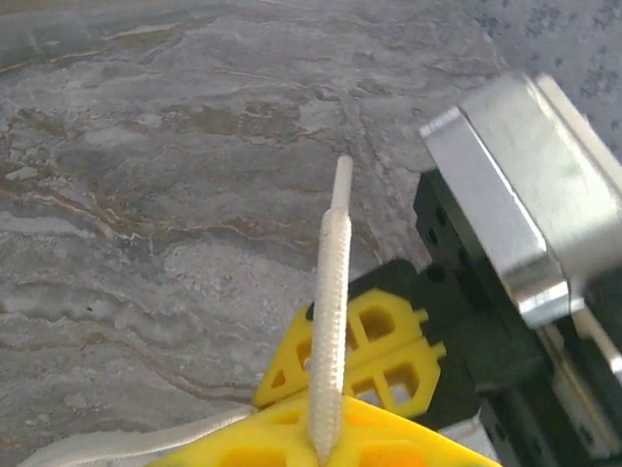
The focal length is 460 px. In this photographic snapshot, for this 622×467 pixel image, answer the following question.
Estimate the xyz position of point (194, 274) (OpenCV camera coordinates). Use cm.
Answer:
(-7.5, 2.7, 29.6)

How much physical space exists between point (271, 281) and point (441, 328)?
194mm

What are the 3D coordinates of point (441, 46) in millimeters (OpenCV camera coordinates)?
(158, -226, 559)

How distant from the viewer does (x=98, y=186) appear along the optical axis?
299mm

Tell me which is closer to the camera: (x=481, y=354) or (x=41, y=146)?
(x=481, y=354)

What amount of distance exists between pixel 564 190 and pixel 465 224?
0.064 metres

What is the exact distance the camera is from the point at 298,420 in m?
0.079

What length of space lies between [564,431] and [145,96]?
335mm

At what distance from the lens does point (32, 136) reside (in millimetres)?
297

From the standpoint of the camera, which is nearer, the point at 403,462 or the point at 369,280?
the point at 403,462

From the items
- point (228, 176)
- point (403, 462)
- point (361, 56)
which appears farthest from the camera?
point (361, 56)

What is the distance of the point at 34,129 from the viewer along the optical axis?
0.299m

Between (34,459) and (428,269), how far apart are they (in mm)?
187

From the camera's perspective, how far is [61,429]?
22.8cm

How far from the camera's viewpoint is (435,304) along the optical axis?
0.137m

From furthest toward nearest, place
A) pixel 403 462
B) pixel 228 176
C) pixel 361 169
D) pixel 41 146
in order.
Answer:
pixel 361 169 → pixel 228 176 → pixel 41 146 → pixel 403 462

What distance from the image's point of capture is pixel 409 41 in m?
0.533

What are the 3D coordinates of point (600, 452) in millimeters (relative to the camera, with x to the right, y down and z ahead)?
(79, 59, 120)

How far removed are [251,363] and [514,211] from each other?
9.14 inches

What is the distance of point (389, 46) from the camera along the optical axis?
1.676 ft

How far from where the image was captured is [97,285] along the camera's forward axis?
10.60 inches

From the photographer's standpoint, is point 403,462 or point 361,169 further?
point 361,169

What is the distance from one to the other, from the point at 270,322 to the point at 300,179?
0.124 metres
